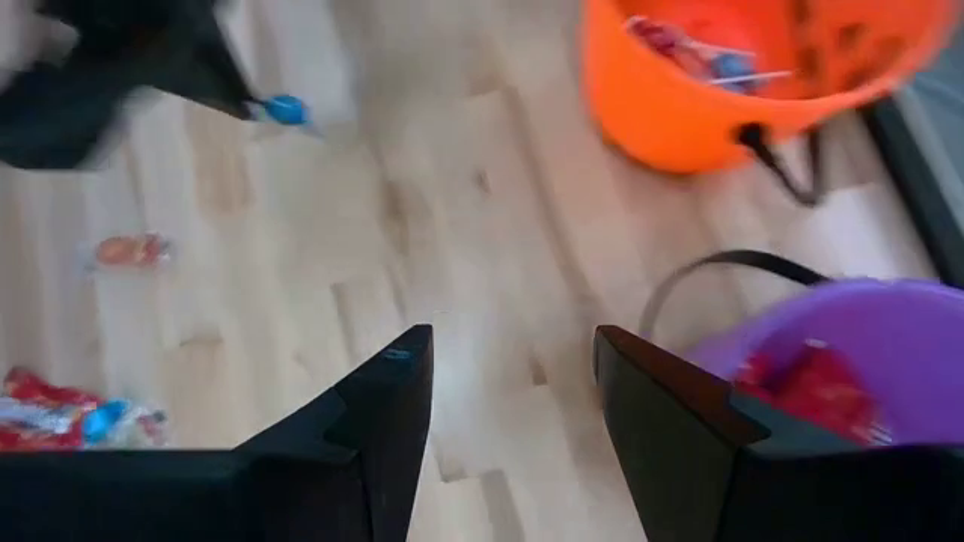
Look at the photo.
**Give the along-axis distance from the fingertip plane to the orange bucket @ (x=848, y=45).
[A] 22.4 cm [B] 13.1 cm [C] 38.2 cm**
A

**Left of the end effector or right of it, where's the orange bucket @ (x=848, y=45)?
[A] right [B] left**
A

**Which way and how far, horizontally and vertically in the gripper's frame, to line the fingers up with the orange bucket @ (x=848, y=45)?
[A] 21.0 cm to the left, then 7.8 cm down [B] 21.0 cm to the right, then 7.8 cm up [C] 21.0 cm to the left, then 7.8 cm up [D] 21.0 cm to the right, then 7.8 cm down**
B

